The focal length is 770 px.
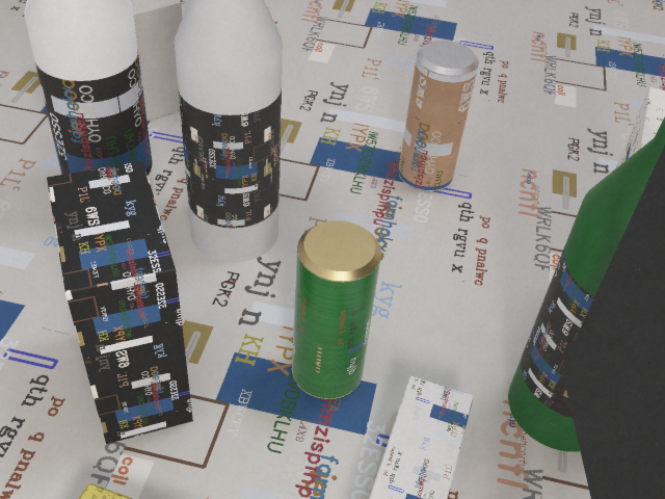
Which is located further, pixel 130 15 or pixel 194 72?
pixel 130 15

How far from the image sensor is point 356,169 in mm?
749

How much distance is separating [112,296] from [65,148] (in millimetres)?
231

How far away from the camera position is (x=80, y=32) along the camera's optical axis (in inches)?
21.20

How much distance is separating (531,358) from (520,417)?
0.184ft

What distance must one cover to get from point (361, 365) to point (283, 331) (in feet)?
0.270

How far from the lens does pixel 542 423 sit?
0.534 metres

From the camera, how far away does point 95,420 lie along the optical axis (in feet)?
1.763

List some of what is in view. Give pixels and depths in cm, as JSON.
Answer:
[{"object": "can", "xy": [436, 113], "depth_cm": 66.6}, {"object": "box", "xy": [123, 298], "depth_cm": 43.3}]

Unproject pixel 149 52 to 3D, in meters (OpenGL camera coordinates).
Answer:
(-0.173, 0.186, -0.731)

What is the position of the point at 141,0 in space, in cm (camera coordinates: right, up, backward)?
(-17.5, 22.9, -71.3)

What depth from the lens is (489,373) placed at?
58.8 centimetres

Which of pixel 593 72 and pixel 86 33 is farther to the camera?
pixel 593 72

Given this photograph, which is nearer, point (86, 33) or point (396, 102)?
point (86, 33)

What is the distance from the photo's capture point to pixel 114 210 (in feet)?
1.516

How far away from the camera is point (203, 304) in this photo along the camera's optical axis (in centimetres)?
61.8

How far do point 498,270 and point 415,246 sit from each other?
74mm

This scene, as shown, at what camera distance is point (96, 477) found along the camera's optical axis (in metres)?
0.508
